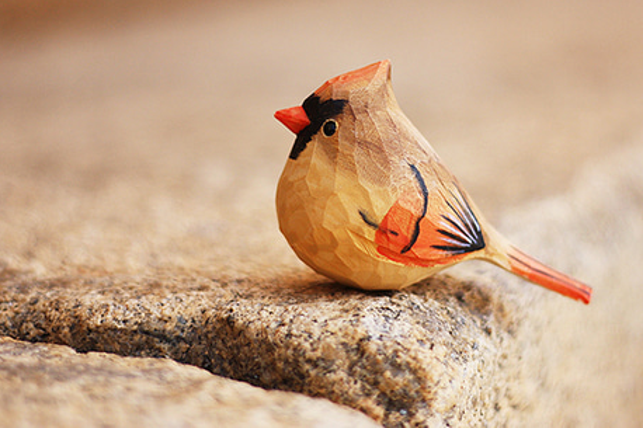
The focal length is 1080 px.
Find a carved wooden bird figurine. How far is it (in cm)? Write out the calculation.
Location: (382, 195)
Opposite edges: (275, 114), (587, 302)
Apparent span = sqrt((587 - 275)^2 + (302 - 114)^2) = 364 px
Physical span: about 7.3 cm
Depth = focal length * physical span / apparent span = 1080 * 7.3 / 364 = 21.7 cm
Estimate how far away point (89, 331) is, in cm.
22.9
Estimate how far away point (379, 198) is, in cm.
21.3
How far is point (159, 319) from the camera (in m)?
0.23
